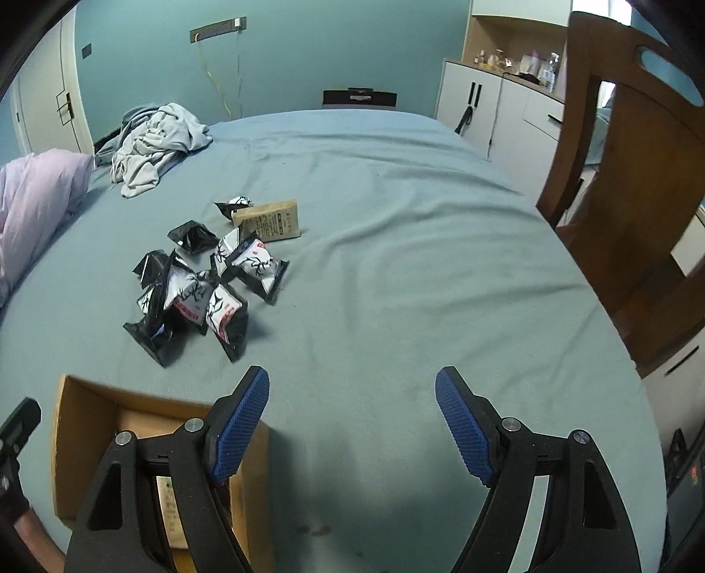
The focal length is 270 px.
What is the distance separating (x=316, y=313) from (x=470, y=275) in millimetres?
185

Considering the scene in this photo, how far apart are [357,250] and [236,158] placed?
371 mm

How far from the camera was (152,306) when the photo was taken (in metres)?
0.206

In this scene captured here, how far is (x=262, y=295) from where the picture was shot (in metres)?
0.268

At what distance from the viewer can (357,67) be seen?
115.9 centimetres

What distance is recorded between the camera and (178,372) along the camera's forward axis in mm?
212

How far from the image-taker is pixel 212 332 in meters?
0.241

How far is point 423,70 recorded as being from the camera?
3.961 ft

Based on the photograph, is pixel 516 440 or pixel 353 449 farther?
pixel 353 449

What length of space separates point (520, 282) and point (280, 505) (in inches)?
13.94

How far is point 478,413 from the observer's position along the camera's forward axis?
3.06 inches

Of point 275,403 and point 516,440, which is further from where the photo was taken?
point 275,403

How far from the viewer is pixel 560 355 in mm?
239

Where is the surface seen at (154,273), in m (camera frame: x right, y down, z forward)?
(-0.226, -0.029, 0.249)

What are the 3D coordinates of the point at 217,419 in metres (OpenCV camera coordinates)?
(-0.044, 0.039, 0.074)

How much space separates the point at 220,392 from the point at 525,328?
12.55 inches

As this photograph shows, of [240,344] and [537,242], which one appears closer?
[240,344]

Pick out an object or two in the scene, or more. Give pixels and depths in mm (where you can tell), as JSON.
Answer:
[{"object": "wooden chair", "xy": [630, 184]}, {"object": "cardboard box", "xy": [84, 419]}, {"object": "tan packet", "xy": [271, 220], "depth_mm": 299}]
